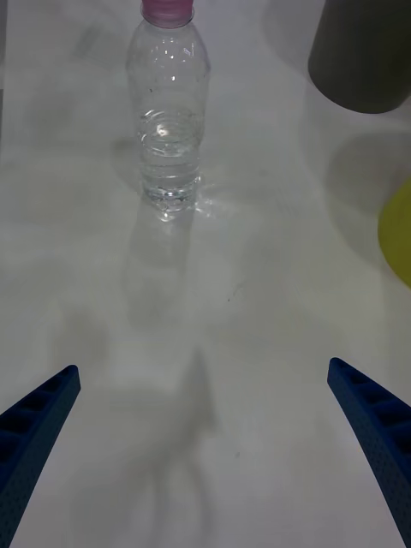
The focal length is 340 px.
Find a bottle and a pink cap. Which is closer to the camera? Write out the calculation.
Bottle: pixel (167, 67), depth ≈ 22.2 cm
Pink cap: pixel (167, 14), depth ≈ 19.6 cm
Depths: 19.6 < 22.2
Closer: pink cap
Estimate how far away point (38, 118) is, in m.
0.407
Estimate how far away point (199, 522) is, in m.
0.280
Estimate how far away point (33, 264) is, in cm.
34.0
